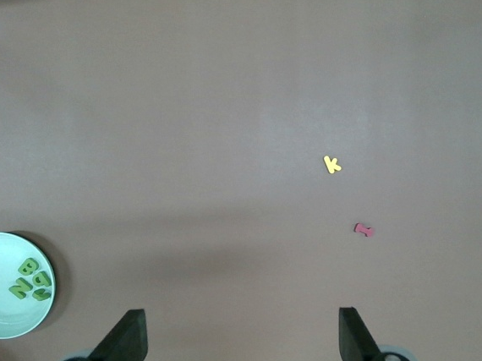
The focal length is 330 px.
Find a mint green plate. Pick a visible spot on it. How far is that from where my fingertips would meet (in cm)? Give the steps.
Where the fingertips would meet: pixel (243, 313), depth ≈ 16.4 cm
Mint green plate: pixel (23, 275), depth ≈ 60.7 cm
Ahead = object depth - fingertip depth = 60.7 - 16.4 = 44.3 cm
Right of the fingertips ≈ -44.1 cm
Down from the fingertips ≈ 9.2 cm
Total distance = √(ahead² + right² + down²) = √(44.3² + (-44.1)² + 9.2²) = 63.2 cm
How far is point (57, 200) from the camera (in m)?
0.608
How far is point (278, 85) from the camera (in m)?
0.594
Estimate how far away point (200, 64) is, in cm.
59.1
